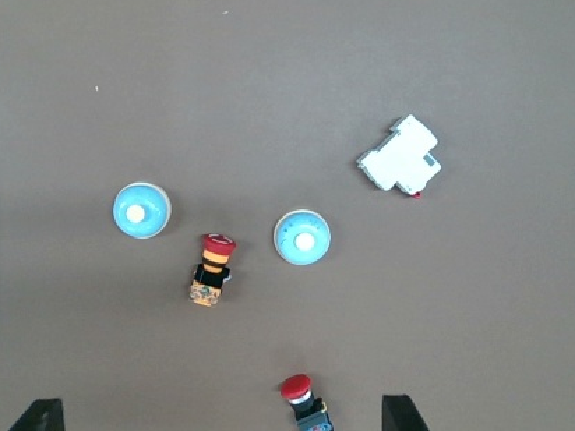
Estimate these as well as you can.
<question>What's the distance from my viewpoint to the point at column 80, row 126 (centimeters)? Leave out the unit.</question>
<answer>59.9</answer>
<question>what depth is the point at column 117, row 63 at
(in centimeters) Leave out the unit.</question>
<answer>59.2</answer>
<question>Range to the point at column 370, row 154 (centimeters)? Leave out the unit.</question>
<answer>58.7</answer>
